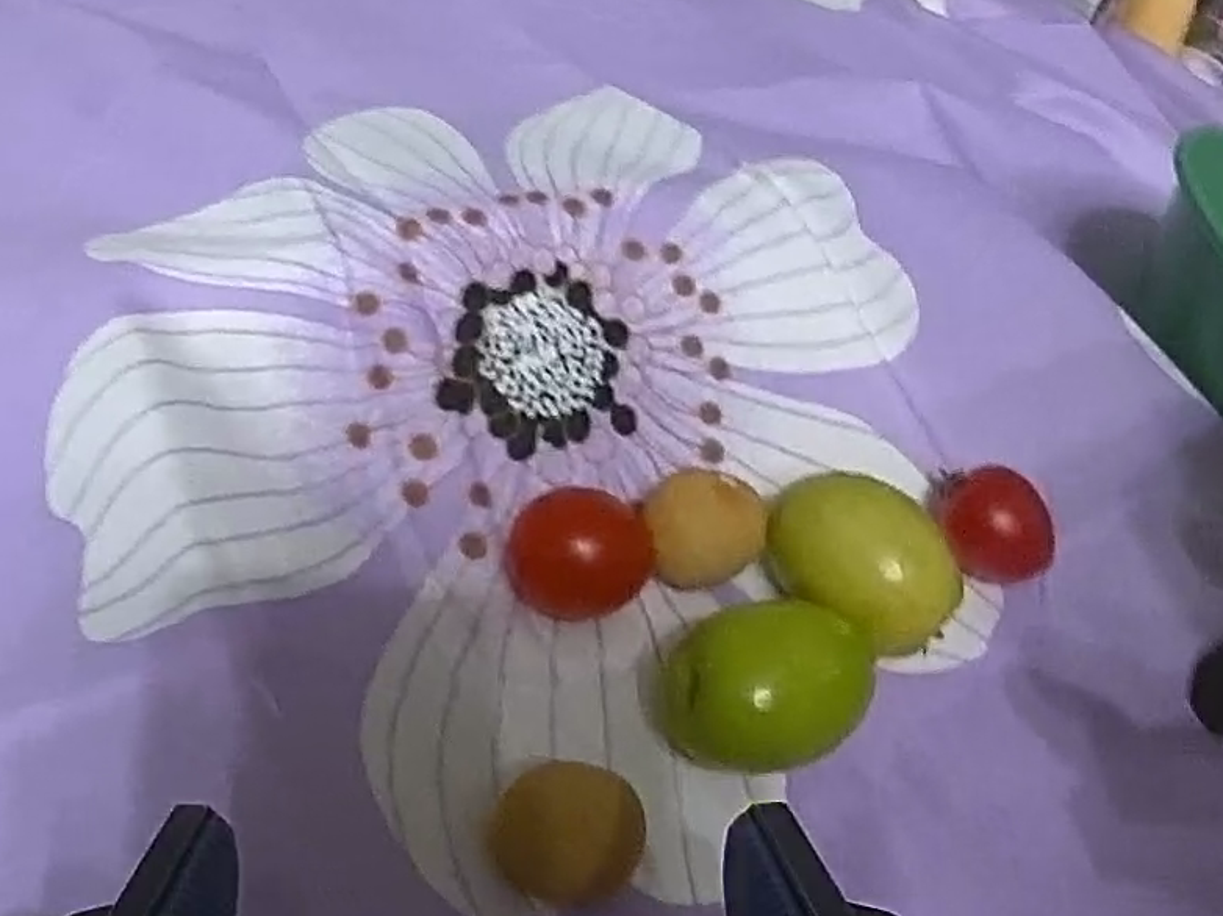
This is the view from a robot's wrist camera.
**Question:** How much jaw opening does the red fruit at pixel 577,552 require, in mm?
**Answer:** ~30 mm

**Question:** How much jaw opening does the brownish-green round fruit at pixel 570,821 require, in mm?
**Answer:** ~26 mm

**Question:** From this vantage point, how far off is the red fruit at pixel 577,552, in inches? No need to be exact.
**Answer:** ~7 in

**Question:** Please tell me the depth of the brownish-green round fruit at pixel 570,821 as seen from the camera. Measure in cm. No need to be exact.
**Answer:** ~15 cm

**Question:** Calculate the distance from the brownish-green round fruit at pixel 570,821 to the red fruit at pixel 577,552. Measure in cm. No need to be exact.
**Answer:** ~6 cm

